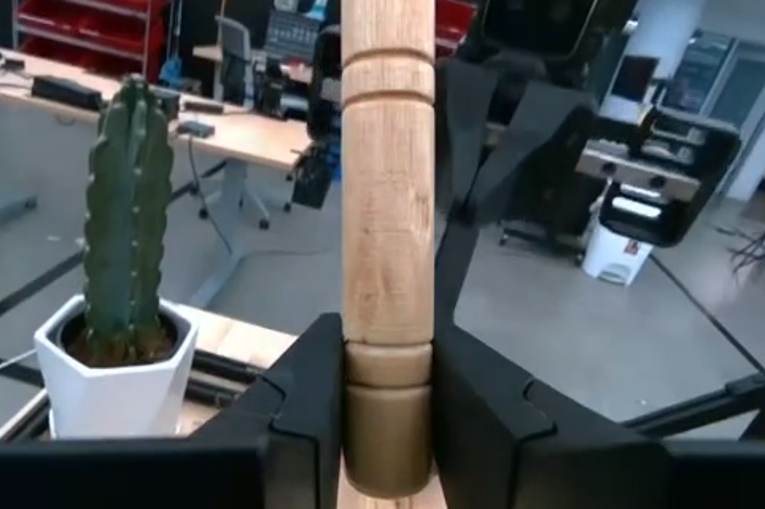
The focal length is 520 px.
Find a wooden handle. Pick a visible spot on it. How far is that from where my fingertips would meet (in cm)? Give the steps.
Where the fingertips would meet: pixel (384, 342), depth: about 11.0 cm
Wooden handle: pixel (387, 3), depth: about 8.5 cm
Forward = object depth - fingertip depth = 8.5 - 11.0 = -2.5 cm
Right of the fingertips: about -0.2 cm
Down from the fingertips: about -6.0 cm
Total distance = sqrt(forward^2 + right^2 + down^2) = sqrt((-2.5)^2 + (-0.2)^2 + (-6.0)^2) = 6.5 cm
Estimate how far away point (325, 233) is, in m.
3.253
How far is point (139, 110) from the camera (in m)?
0.383
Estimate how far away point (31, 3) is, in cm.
440.0
